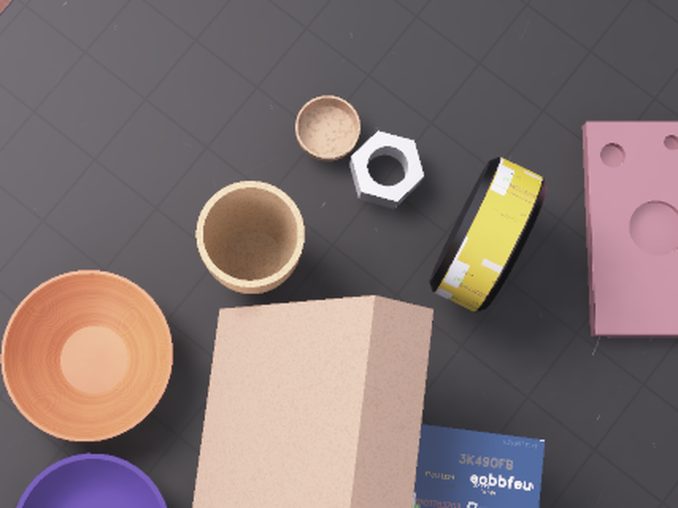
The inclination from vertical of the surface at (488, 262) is 57 deg.
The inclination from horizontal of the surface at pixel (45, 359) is 42 deg.
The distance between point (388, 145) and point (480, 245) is 4.1 in.
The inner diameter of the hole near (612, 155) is 0.6 in.
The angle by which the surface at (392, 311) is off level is 34 deg.
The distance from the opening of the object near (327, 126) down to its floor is 0.5 in.
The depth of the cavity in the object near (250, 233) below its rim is 2.7 in.
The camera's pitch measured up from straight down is 11 deg.
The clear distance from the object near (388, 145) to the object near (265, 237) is 1.9 in.
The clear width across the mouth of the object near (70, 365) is 3.7 in.
